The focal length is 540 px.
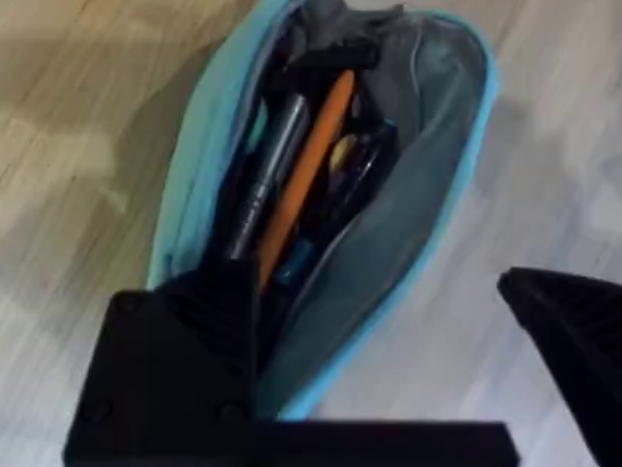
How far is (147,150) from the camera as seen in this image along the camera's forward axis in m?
0.253

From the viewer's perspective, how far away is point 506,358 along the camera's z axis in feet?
1.150

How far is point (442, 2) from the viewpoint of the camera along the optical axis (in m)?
0.310

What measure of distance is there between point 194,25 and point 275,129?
0.067 m

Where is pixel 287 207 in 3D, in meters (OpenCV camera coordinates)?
(-0.011, -0.012, 0.243)

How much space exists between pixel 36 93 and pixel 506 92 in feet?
0.851

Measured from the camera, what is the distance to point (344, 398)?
308mm

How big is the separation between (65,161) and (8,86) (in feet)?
0.131

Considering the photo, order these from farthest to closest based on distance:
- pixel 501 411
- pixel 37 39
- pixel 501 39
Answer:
1. pixel 501 411
2. pixel 501 39
3. pixel 37 39

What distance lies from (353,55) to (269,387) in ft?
0.512

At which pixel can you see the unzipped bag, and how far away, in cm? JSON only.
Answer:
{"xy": [386, 244], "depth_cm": 22.1}

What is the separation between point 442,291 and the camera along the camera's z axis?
32.7 centimetres

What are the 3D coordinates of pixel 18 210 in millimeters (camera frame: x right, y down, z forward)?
(-133, -10, 233)

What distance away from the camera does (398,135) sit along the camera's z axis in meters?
0.249

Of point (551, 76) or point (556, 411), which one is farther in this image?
point (556, 411)

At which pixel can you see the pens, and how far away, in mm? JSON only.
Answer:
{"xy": [266, 178], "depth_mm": 243}

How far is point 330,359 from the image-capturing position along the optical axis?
211 millimetres

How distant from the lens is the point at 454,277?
0.330 metres
